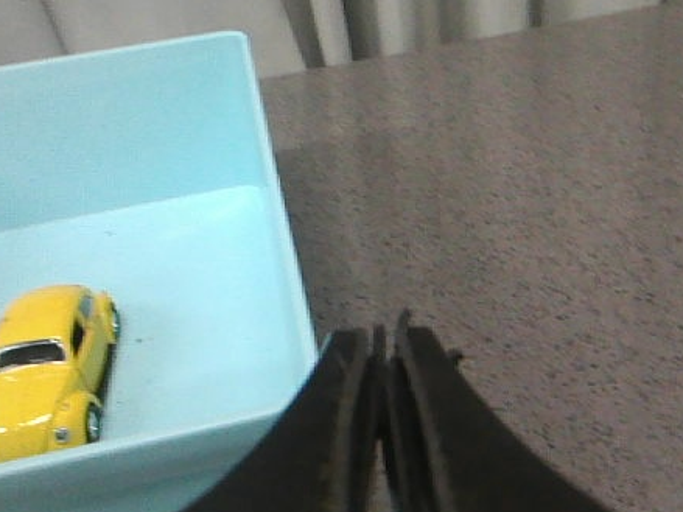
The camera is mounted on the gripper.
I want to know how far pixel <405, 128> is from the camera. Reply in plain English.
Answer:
Pixel <405, 128> appears at a camera distance of 559 mm.
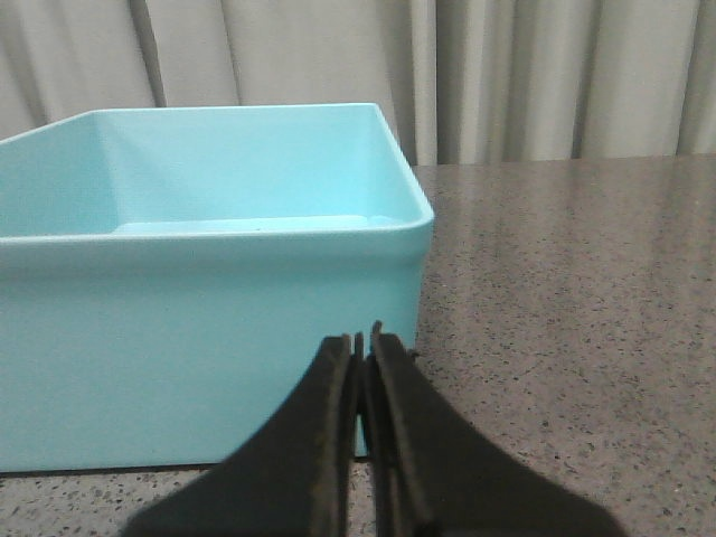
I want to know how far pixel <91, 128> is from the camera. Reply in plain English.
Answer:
Pixel <91, 128> appears at a camera distance of 451 mm.
